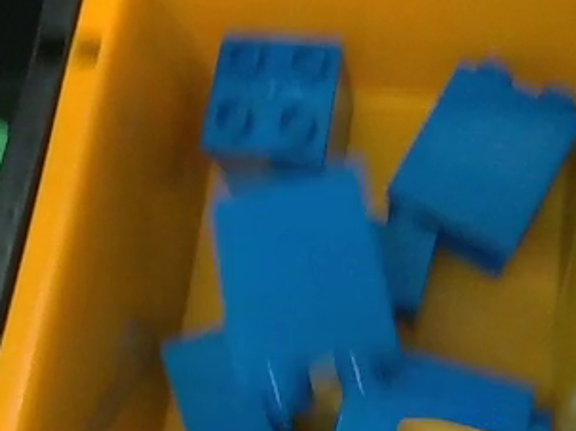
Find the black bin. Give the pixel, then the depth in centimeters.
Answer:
(52, 73), 15.8 centimeters

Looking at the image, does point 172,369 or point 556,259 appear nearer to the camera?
point 172,369

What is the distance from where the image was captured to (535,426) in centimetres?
17.1

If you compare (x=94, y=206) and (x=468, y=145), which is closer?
(x=94, y=206)

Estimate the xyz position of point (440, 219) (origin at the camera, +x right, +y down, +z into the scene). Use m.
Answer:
(0.035, 0.001, 0.181)

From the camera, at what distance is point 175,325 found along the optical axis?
20.9 cm

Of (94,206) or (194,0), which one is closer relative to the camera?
(94,206)

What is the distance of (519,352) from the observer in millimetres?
200

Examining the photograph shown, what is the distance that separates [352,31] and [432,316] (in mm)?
77

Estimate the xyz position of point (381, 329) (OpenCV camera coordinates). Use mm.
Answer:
(17, 21, 147)

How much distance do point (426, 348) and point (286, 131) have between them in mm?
68

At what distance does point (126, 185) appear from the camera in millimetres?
170

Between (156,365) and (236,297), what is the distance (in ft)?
0.20

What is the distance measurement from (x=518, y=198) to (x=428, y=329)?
1.79 inches

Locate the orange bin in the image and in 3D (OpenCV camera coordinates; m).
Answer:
(88, 281), at (-0.043, 0.014, 0.157)

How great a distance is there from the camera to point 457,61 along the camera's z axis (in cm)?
19.4

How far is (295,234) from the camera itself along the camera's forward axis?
15.3cm

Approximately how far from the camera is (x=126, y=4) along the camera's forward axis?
16.1cm

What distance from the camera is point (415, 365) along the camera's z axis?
174mm
